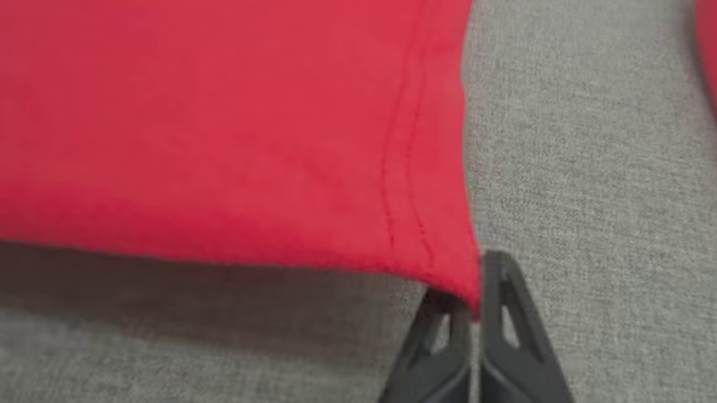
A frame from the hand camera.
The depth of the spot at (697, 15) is 8.3 inches.
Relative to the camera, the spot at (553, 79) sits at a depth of 7.6 inches.
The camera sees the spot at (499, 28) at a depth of 8.1 inches.
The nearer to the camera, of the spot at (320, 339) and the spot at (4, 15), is the spot at (320, 339).
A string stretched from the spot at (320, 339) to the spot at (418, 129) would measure 2.2 inches.
